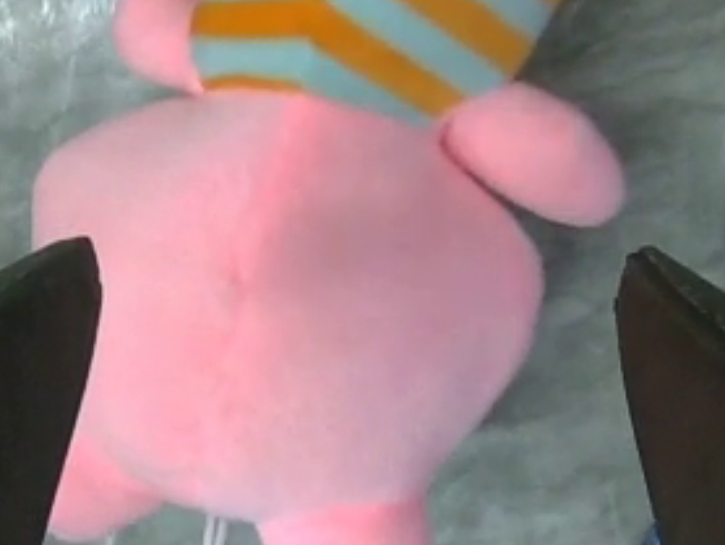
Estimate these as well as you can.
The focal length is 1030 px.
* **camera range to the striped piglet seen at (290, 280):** 8.1 inches
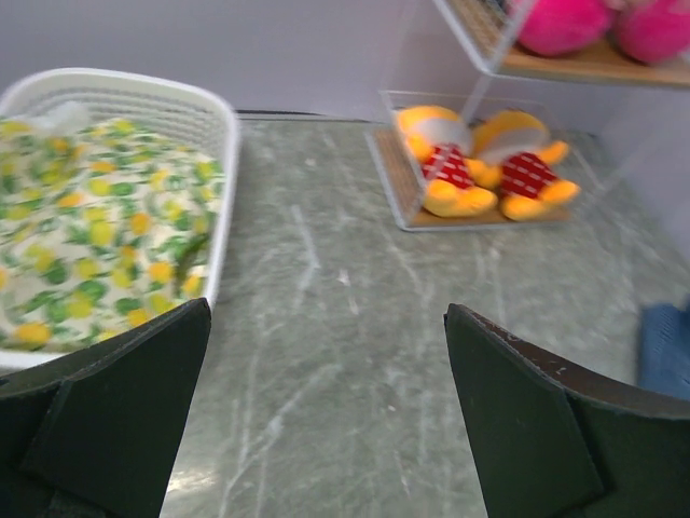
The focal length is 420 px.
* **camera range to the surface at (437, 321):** 20.3 inches
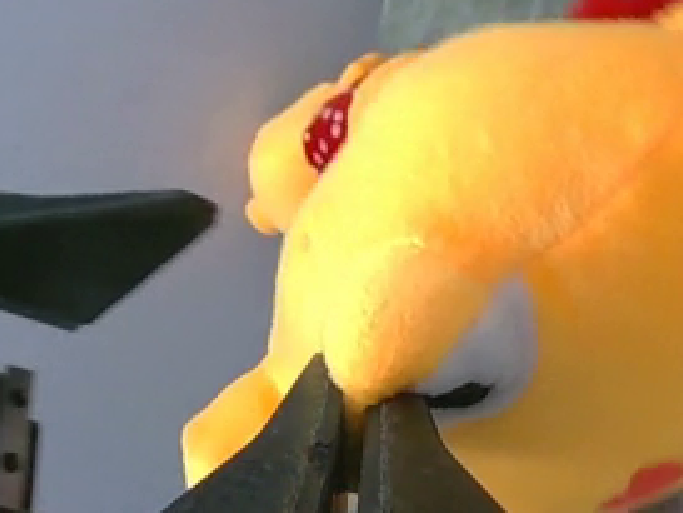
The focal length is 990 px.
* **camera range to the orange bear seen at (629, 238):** 5.6 inches
